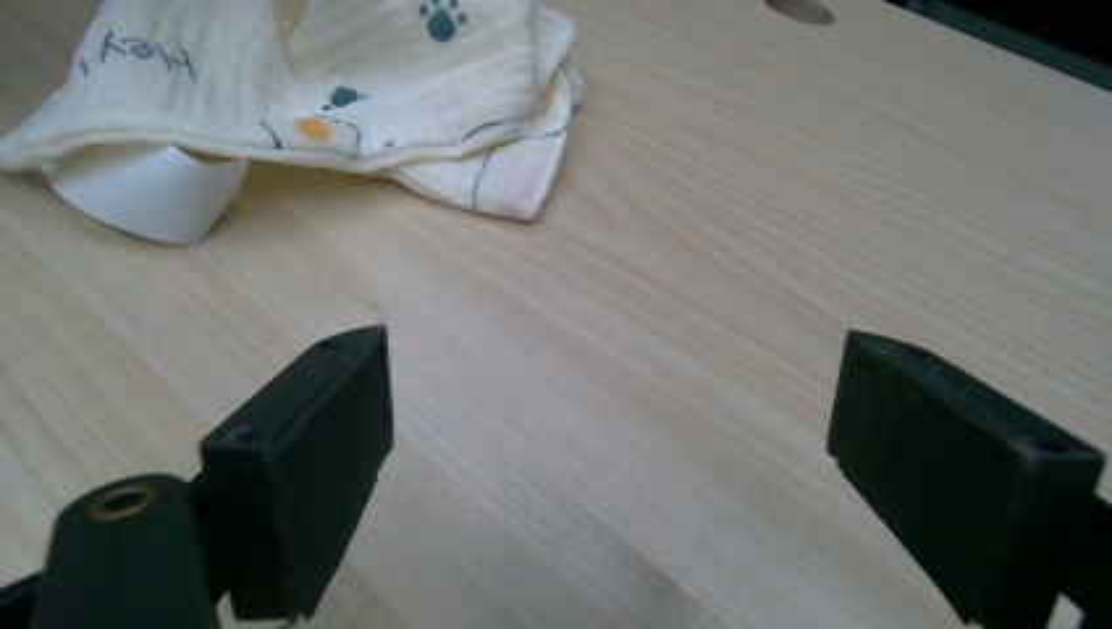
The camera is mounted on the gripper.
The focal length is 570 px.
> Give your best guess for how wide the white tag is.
2.6 cm
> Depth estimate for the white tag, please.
15.4 cm
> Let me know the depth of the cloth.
19.7 cm
